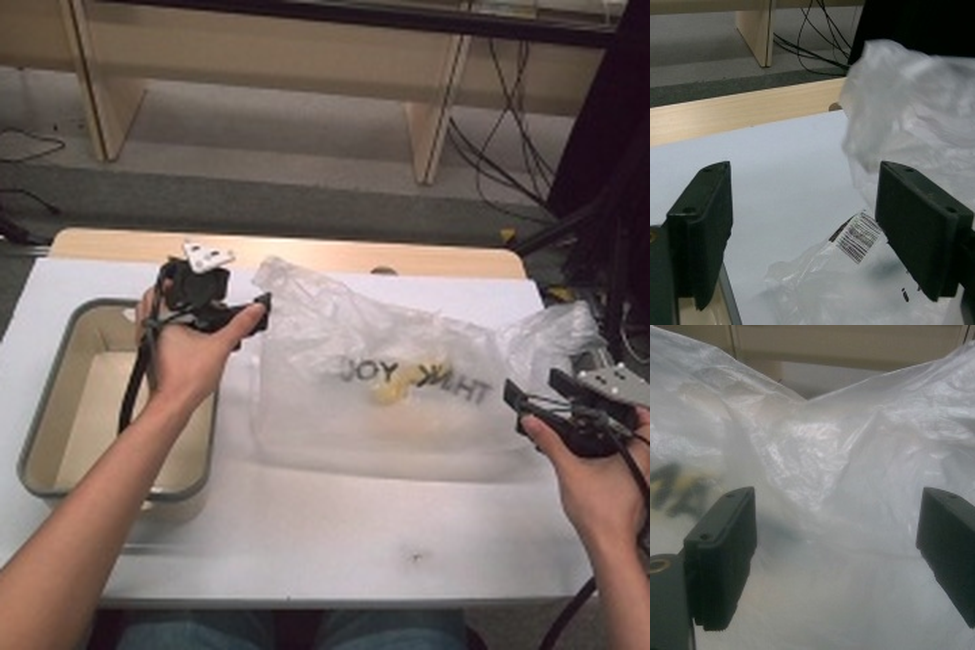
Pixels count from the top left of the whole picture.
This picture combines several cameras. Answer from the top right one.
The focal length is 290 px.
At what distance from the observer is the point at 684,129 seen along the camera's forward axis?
0.362 metres

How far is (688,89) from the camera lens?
4.875ft

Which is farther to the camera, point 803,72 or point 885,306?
point 803,72

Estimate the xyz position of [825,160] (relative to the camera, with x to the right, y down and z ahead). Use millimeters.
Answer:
(14, -2, 340)

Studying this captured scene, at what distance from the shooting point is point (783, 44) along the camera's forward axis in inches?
78.28

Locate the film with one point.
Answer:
[960,136]

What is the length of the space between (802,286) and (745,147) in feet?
0.549

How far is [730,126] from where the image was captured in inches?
15.04

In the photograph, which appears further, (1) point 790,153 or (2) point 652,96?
(2) point 652,96

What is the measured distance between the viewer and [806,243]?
10.44 inches

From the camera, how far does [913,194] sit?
0.285ft

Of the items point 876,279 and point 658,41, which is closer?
point 876,279

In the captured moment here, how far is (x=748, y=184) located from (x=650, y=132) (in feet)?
0.515

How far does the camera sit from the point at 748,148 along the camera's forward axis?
0.334m

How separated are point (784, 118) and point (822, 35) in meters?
1.727

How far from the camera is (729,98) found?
424mm

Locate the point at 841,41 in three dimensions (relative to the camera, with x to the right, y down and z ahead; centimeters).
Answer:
(18.6, -79.6, 195.7)

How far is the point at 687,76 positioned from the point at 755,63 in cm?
42.1
